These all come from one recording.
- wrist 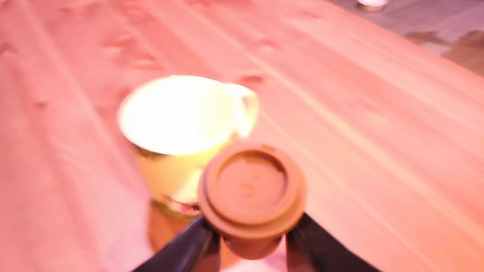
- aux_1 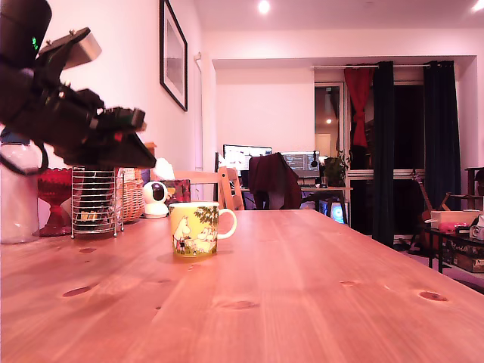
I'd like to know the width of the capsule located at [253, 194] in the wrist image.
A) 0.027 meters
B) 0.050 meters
A
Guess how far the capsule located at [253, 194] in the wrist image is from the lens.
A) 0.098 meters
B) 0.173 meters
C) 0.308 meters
A
